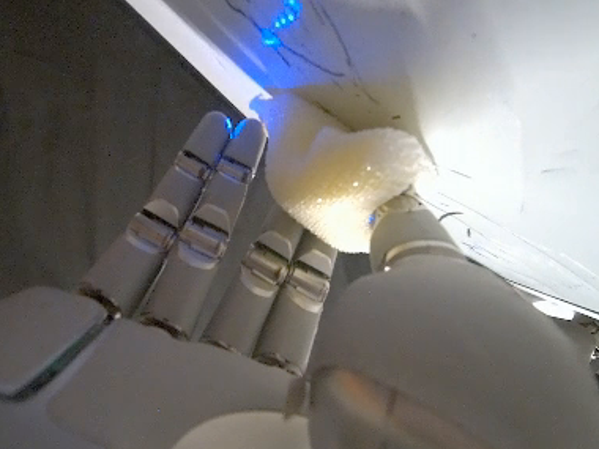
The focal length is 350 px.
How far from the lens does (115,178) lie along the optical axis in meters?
0.510

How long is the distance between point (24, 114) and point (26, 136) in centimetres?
2.6

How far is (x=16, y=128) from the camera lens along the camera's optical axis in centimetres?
41.4

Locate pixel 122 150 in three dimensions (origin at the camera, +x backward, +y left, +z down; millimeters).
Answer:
(-502, 269, -103)

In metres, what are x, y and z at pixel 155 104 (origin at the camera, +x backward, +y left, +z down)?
(-0.506, 0.216, -0.163)

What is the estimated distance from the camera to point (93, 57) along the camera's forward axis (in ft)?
1.442

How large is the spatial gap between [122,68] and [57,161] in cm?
15.0

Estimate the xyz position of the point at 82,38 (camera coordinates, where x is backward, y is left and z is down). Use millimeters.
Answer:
(-425, 276, -218)

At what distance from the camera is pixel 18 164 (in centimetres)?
42.8

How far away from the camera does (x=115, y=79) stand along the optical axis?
464 mm

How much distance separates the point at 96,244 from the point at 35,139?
0.171 m

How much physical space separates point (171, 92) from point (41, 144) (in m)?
0.193

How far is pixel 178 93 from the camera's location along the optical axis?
1.709 ft

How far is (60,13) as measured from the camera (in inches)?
15.87

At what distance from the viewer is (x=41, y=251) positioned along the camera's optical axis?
484 millimetres

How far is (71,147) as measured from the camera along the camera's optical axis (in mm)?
460
